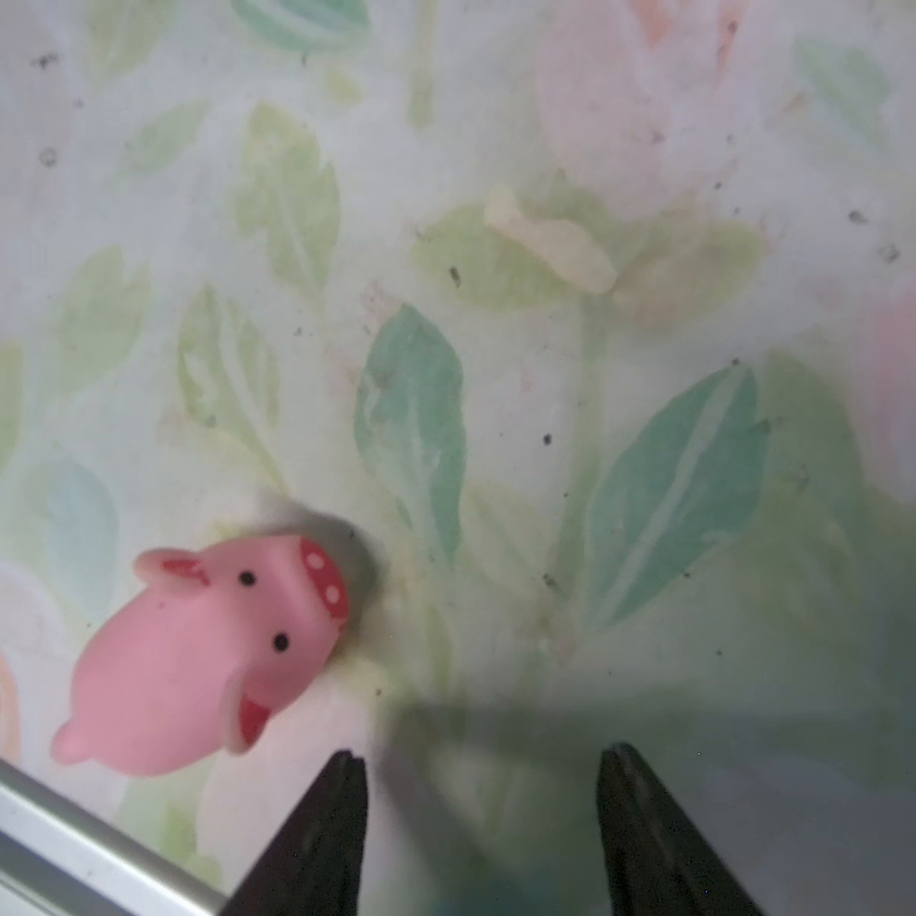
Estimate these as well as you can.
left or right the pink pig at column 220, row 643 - left
